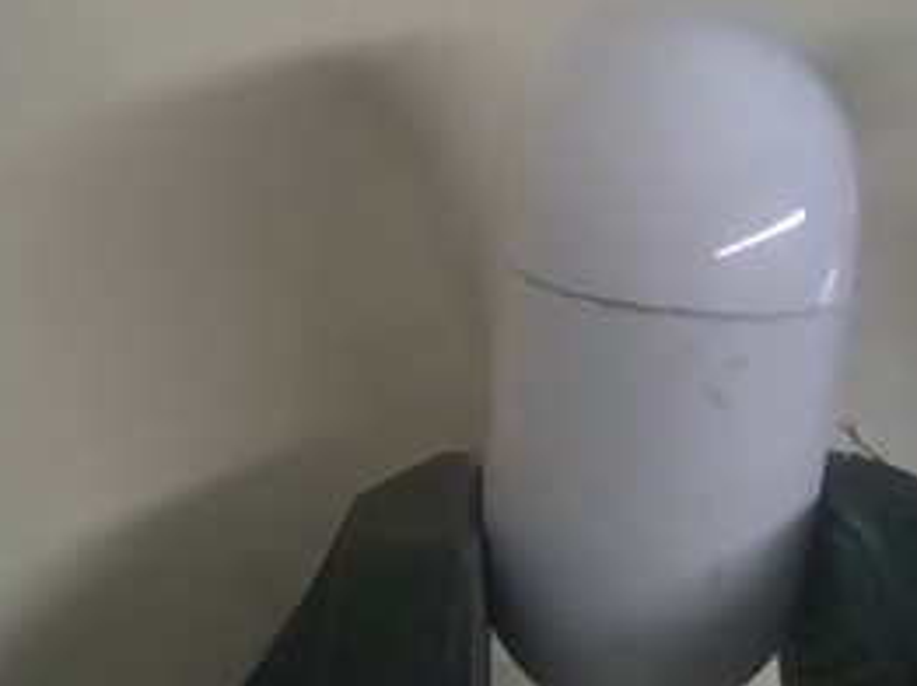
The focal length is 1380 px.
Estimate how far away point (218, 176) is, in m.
0.098
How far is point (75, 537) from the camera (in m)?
0.083
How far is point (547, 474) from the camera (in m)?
0.081
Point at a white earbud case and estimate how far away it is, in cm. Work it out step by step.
Location: (666, 362)
Edge pixels: (493, 344), (838, 402)
Span in the image = √((838 − 493)² + (402 − 344)²) = 350 px
Actual span ≈ 2.1 cm
Distance from the camera = focal length × actual span ÷ span in the image = 1380 × 2.1 ÷ 350 = 8.3 cm
